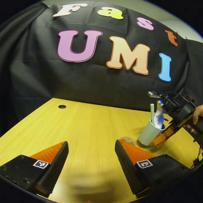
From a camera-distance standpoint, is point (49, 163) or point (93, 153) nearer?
point (49, 163)

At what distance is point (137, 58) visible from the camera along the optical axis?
0.57 meters

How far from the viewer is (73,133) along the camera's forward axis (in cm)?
35.3

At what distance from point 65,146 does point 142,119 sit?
0.60m

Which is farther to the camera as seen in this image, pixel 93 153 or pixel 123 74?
pixel 123 74

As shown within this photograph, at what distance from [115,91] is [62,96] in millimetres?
398

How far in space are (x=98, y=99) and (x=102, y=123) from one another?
25.8 cm

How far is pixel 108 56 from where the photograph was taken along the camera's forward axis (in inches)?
21.37

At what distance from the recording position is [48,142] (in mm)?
259

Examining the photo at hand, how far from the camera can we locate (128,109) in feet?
2.46

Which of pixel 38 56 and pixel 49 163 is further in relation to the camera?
pixel 38 56

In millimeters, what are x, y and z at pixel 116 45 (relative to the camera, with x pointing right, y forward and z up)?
(114, 511, 434)

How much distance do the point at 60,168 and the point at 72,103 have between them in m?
0.59

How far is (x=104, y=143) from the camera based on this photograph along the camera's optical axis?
329 millimetres

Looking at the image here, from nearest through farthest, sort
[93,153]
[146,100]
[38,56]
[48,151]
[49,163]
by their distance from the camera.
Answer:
[49,163]
[48,151]
[93,153]
[38,56]
[146,100]

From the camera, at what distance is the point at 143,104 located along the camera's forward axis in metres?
0.75

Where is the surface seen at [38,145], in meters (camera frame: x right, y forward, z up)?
(-0.214, 0.227, -0.176)

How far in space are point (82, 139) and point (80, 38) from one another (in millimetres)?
654

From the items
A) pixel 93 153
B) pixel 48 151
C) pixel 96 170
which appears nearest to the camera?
pixel 48 151

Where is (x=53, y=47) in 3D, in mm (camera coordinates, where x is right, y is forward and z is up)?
(-303, 440, 416)

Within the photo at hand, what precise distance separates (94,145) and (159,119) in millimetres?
280

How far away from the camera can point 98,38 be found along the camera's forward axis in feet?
1.54

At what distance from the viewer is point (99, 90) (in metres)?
0.65
